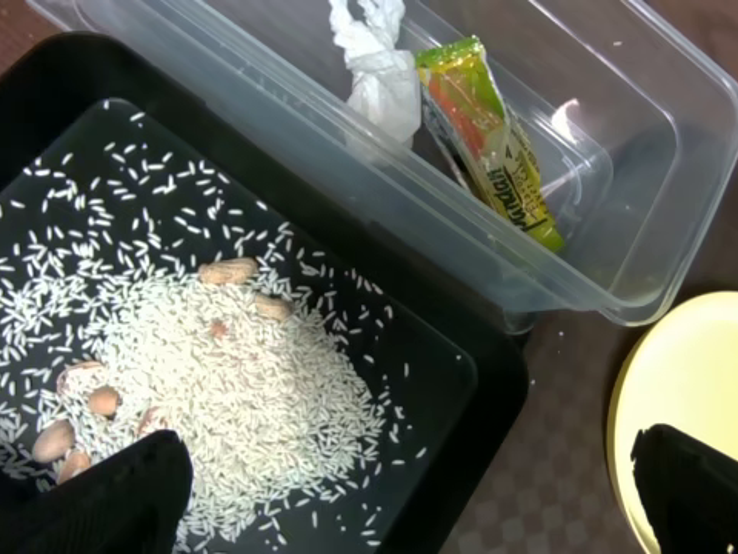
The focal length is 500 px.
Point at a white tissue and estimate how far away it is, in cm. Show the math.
Position in the image: (385, 97)
Edges: (353, 77), (413, 65)
Size in the image = √((413 - 353)² + (77 - 65)²) = 61 px
True size ≈ 3.2 cm
Distance = focal length · true size / size in the image = 500 · 3.2 / 61 = 26.2 cm
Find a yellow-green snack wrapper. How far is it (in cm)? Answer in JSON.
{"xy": [477, 131], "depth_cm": 27.7}
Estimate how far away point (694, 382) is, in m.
0.308
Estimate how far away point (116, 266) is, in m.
0.237
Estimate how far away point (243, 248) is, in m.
0.255
